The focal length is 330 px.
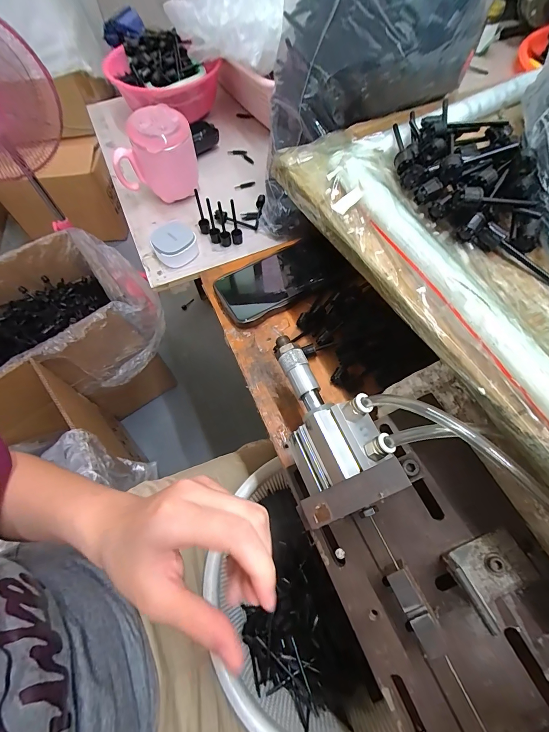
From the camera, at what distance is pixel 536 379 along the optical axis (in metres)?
0.180

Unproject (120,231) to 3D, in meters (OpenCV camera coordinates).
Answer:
(-0.696, -0.604, 1.483)

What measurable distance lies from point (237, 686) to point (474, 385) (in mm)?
442

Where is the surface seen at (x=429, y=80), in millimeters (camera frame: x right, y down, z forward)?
(146, -269, 317)

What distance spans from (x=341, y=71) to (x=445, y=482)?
37.2 cm

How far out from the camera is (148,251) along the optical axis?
453 millimetres

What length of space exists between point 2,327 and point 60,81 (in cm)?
95.9

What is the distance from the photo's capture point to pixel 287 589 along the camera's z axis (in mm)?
437

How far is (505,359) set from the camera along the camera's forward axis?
0.622 feet

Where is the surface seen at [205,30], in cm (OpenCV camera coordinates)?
(-10.3, -50.2, 50.0)

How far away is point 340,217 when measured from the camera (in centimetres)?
26.7

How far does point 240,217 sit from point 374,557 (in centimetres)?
44.8

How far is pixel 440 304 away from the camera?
0.705 ft

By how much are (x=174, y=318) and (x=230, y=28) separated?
942 millimetres

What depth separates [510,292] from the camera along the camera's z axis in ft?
0.741

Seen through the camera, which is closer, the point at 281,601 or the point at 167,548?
the point at 167,548

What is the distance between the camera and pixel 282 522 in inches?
19.19

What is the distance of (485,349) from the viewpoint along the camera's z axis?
0.645 ft

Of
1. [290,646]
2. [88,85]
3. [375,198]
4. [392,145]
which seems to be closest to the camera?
[375,198]

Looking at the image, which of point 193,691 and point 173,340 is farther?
point 173,340

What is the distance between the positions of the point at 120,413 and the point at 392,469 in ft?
3.380

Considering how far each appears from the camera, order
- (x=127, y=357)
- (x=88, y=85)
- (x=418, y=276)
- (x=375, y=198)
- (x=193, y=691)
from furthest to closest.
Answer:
(x=88, y=85) → (x=127, y=357) → (x=193, y=691) → (x=375, y=198) → (x=418, y=276)

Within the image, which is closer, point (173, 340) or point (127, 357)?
point (127, 357)
